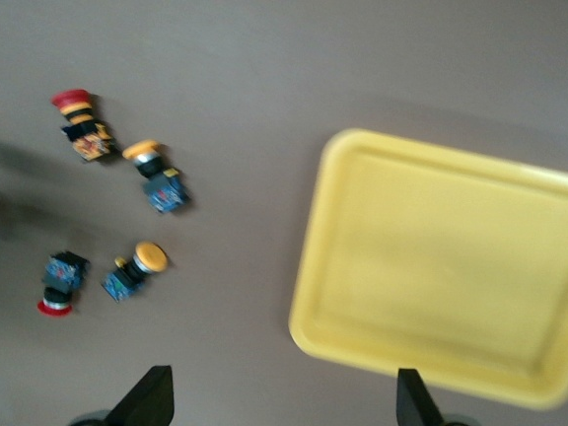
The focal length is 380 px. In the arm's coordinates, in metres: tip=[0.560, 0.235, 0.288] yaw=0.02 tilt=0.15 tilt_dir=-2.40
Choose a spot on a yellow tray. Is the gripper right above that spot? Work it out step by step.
Yellow tray: pixel (466, 268)
Spot straight below the gripper: (331, 236)
Error right in the image ≈ 0.157 m
Error up in the image ≈ -0.038 m
Image right, in the arm's axes = (cos(yaw), sin(yaw)) = (cos(0.02), sin(0.02)) = (1.000, 0.020)
Image up, in the arm's axes = (-sin(yaw), cos(yaw)) = (-0.020, 1.000)
Move = error right × image right + error up × image up = 0.157 × (1.000, 0.020) + (-0.038) × (-0.020, 1.000) = (0.158, -0.035) m
Target = tip + move = (0.560, 0.235) + (0.158, -0.035) = (0.718, 0.200) m
Length of the move = √(0.158² + (-0.035)²) = 0.162 m
Lined up (within 0.02 m)? 0.162 ≥ 0.02, so no
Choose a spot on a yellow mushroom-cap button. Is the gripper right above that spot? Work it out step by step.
Yellow mushroom-cap button: pixel (149, 253)
Spot straight below the gripper: (331, 236)
Error right in the image ≈ -0.215 m
Error up in the image ≈ -0.021 m
Image right, in the arm's axes = (cos(yaw), sin(yaw)) = (cos(0.02), sin(0.02)) = (1.000, 0.020)
Image up, in the arm's axes = (-sin(yaw), cos(yaw)) = (-0.020, 1.000)
Move = error right × image right + error up × image up = -0.215 × (1.000, 0.020) + (-0.021) × (-0.020, 1.000) = (-0.215, -0.025) m
Target = tip + move = (0.560, 0.235) + (-0.215, -0.025) = (0.345, 0.210) m
Length of the move = √((-0.215)² + (-0.025)²) = 0.216 m
Lined up (within 0.02 m)? 0.216 ≥ 0.02, so no
